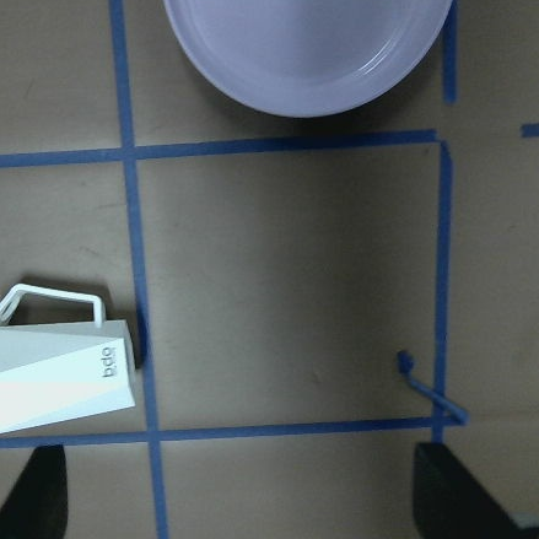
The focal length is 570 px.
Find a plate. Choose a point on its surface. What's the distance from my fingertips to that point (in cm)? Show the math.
Where the fingertips would meet: at (242, 450), depth ≈ 16.0 cm
Plate: at (297, 32), depth ≈ 40.3 cm
Ahead = object depth - fingertip depth = 40.3 - 16.0 = 24.3 cm
Right of the fingertips ≈ 5.7 cm
Down from the fingertips ≈ -20.8 cm
Distance = sqrt(ahead^2 + right^2 + down^2) = sqrt(24.3^2 + 5.7^2 + (-20.8)^2) = 32.5 cm
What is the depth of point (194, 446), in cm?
48.2
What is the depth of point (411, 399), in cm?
47.5
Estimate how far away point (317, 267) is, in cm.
44.7
